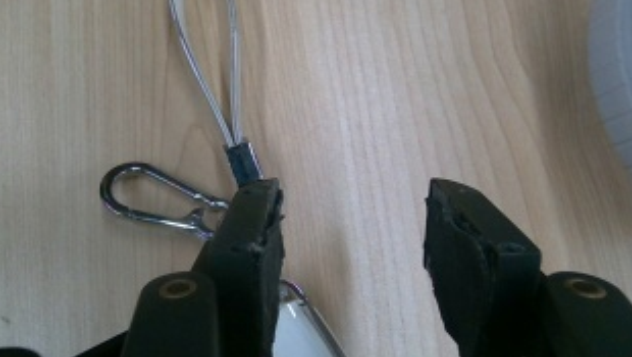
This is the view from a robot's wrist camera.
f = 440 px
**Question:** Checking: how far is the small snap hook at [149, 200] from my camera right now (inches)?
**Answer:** It's 5.9 inches away.

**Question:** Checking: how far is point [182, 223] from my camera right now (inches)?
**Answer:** It's 5.8 inches away.

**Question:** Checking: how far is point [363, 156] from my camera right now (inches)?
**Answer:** It's 6.3 inches away.

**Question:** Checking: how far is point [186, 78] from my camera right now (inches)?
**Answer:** It's 6.3 inches away.

